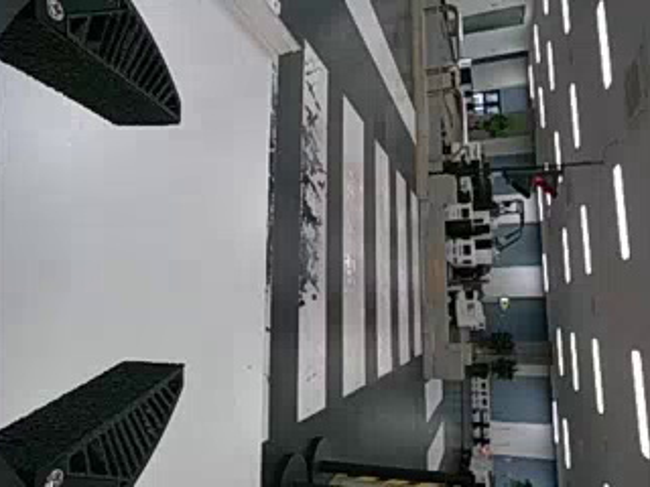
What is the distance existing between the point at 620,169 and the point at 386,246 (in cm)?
349.0

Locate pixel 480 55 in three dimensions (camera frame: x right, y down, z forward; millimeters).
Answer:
(4924, -5955, 13655)

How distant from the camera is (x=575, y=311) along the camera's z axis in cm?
878.1

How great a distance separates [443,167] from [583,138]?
269.1 centimetres

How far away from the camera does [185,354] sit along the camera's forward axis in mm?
434

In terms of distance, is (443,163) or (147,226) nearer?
(147,226)

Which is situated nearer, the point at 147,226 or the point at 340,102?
the point at 147,226

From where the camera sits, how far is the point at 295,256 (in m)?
2.435

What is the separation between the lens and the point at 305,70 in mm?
2710

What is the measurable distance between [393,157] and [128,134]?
4.724 m

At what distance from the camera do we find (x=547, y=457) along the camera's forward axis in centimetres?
1192.8

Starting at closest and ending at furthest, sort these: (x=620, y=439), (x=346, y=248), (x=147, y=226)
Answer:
(x=147, y=226) → (x=346, y=248) → (x=620, y=439)

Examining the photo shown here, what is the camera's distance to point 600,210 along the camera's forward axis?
6.633 m

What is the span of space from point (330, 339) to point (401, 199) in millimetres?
2770

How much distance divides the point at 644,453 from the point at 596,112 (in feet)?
15.512

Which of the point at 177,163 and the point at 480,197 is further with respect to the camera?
the point at 480,197

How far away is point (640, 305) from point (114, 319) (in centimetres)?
609.9

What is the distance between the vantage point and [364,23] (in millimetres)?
4045

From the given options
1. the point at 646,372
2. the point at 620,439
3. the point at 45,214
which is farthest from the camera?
the point at 620,439

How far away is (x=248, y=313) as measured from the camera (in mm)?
541

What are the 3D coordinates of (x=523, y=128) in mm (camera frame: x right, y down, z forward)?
(6094, -3534, 13222)

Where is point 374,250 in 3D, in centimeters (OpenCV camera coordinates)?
(46.0, 6.5, 403.0)

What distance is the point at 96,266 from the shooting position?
0.345 metres
